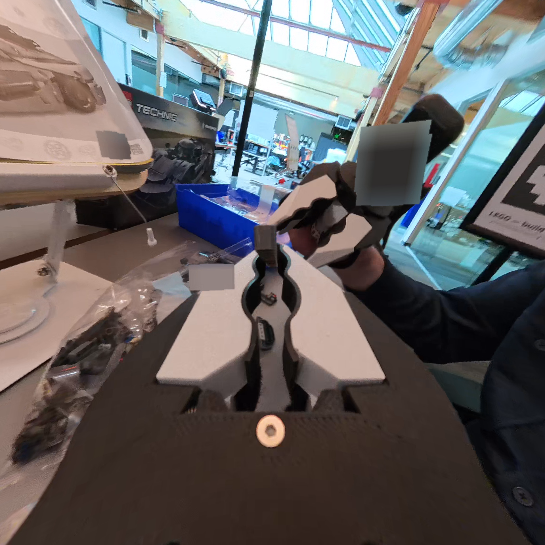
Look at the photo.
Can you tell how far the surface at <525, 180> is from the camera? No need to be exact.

56 centimetres.

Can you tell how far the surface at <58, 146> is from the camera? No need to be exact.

21 centimetres.

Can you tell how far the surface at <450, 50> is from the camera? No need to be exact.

304 centimetres.

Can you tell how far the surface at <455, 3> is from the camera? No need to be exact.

275 centimetres.

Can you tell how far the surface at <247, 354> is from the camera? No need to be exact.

7 centimetres.

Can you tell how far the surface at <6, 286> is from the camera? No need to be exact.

29 centimetres.

